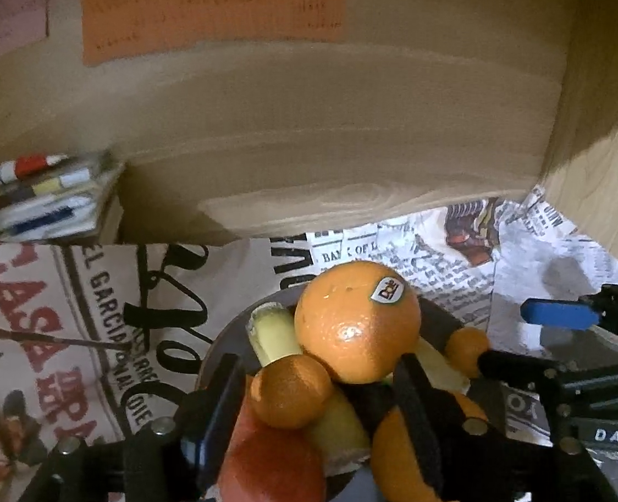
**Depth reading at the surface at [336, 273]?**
Roughly 0.173m.

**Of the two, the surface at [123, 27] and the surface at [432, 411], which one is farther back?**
The surface at [123, 27] is deeper.

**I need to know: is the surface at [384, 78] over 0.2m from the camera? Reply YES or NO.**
YES

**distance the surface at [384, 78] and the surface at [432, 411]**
Close to 0.275m.

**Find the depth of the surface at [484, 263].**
About 0.335m.

